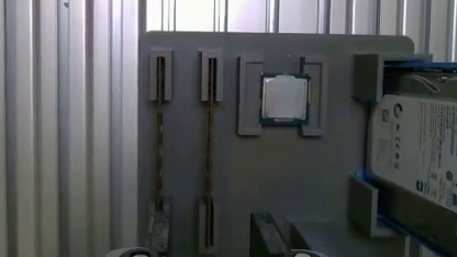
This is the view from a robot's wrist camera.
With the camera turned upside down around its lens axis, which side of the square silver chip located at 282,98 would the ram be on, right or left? right
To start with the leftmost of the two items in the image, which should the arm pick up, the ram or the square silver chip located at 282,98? the ram
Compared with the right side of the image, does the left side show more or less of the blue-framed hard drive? less
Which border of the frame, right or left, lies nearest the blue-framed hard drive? right
